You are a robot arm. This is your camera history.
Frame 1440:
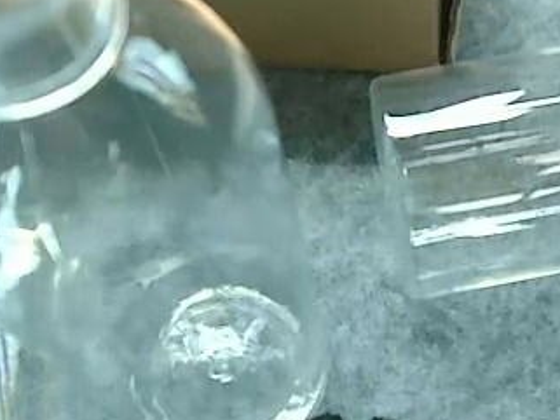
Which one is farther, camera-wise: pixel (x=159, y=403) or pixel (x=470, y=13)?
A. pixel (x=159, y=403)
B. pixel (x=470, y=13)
B
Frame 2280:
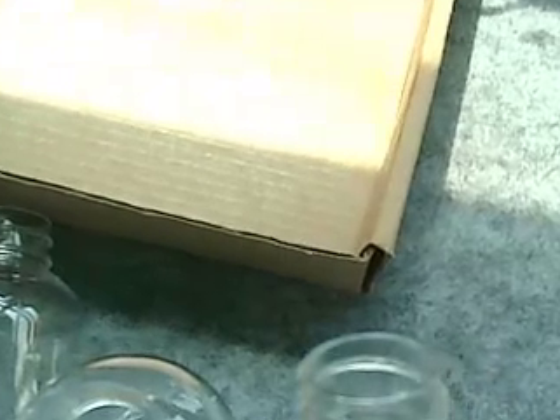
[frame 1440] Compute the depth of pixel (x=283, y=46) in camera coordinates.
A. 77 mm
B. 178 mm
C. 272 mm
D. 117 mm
B
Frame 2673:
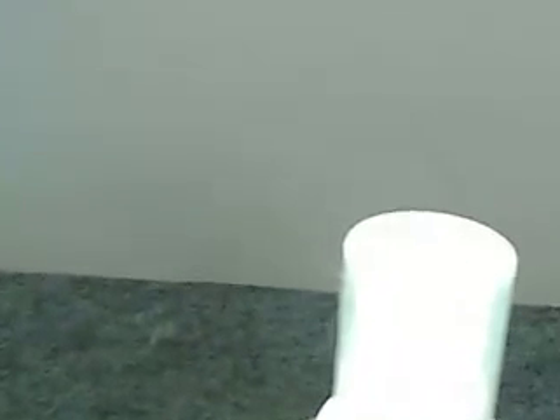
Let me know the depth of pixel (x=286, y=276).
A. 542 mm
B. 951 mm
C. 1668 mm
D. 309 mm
D
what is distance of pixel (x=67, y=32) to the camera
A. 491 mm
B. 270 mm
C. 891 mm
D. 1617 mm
B
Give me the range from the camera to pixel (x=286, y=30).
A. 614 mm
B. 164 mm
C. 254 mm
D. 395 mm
C
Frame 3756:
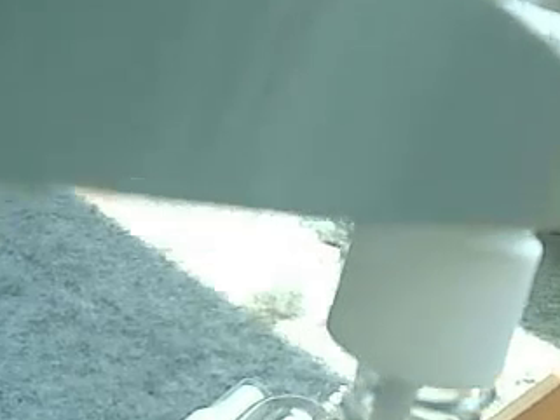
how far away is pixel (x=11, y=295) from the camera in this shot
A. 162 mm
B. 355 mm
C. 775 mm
B
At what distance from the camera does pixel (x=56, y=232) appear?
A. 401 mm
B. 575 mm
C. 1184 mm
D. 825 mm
A
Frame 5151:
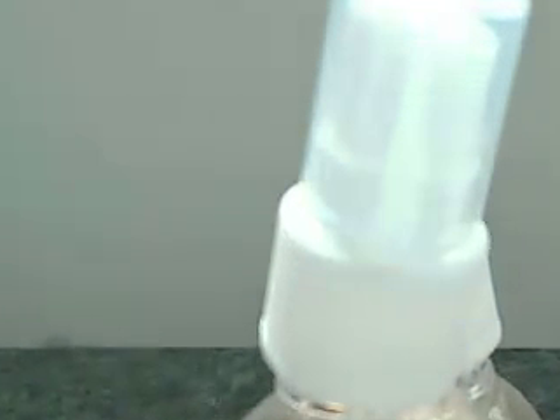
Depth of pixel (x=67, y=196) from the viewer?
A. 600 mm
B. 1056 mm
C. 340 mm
C
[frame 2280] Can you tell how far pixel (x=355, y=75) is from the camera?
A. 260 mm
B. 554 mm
A
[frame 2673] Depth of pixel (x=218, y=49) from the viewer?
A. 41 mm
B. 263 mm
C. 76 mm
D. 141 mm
B
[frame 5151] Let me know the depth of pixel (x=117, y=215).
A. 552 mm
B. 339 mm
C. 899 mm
B
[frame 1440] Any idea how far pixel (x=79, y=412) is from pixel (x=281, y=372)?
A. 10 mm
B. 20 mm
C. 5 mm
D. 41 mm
D
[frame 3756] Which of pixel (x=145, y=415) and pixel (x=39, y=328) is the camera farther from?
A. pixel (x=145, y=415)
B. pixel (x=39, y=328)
B
